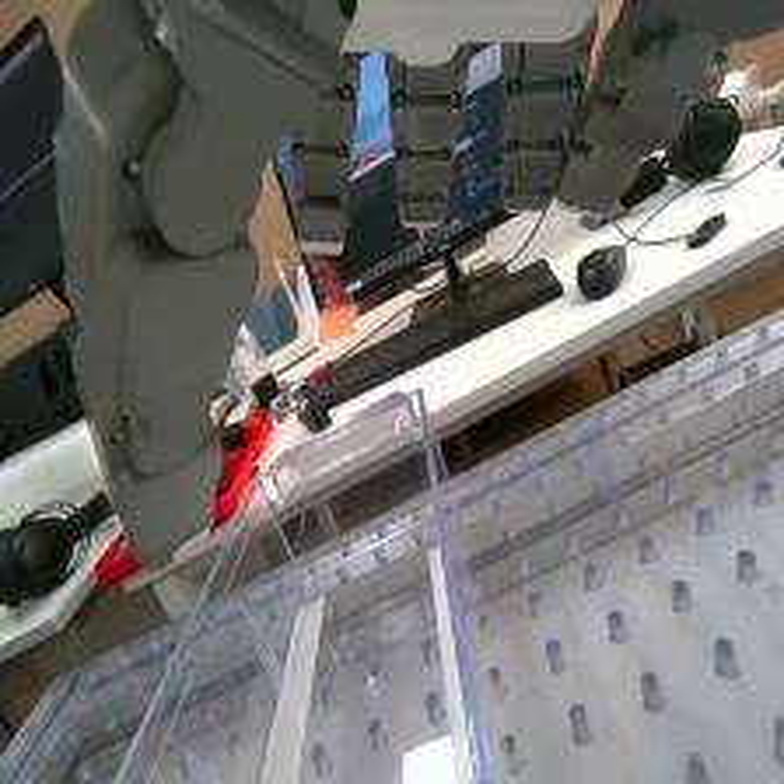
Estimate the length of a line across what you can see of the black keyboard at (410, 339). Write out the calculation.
True span ≈ 44.0 cm
Edges: (313, 386), (550, 272)
Apparent span = √((550 − 313)² + (386 − 272)²) = 263 px
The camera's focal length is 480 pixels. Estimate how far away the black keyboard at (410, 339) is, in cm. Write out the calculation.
Distance = focal length × true span / apparent span = 480 × 44.0 / 263 = 80.3 cm
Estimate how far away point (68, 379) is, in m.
0.93
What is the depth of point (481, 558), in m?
0.24
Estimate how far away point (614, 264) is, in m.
0.63
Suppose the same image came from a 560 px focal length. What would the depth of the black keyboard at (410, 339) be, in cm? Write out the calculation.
Distance = focal length × true span / apparent span = 560 × 44.0 / 263 = 93.7 cm
